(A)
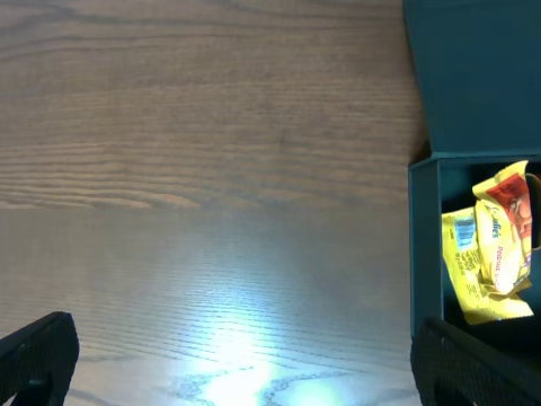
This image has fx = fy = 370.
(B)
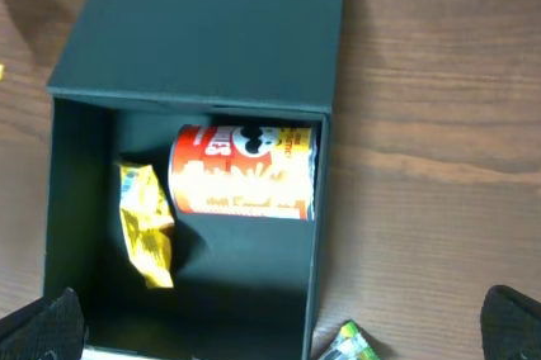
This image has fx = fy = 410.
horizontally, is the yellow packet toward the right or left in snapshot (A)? right
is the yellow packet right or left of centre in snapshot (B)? left
